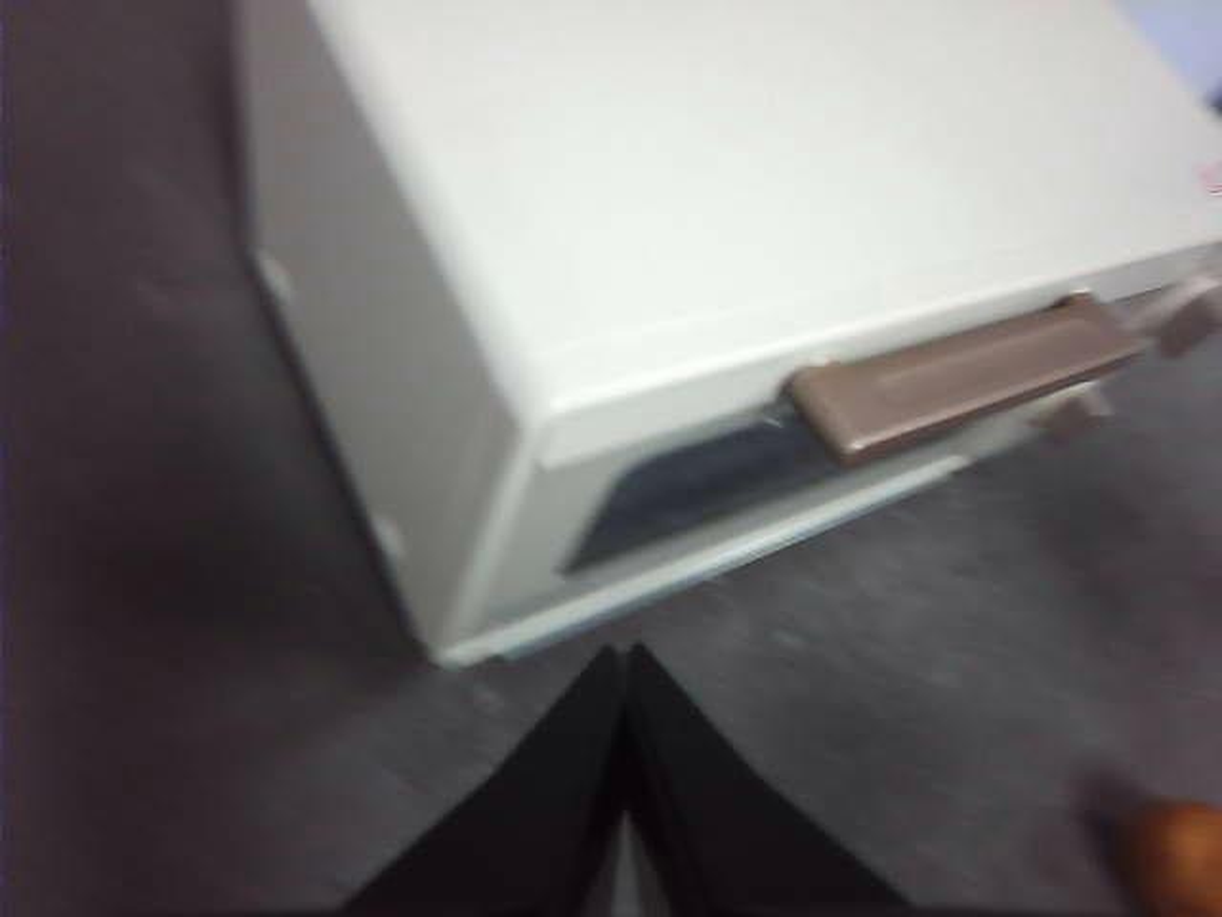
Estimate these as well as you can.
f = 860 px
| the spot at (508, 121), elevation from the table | 20.7 cm |
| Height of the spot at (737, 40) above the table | 20.8 cm |
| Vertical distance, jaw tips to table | 23.5 cm |
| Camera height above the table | 34.8 cm |
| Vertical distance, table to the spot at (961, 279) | 20.7 cm |
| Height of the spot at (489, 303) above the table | 20.3 cm |
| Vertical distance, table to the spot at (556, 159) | 20.7 cm |
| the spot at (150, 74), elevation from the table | 0.0 cm |
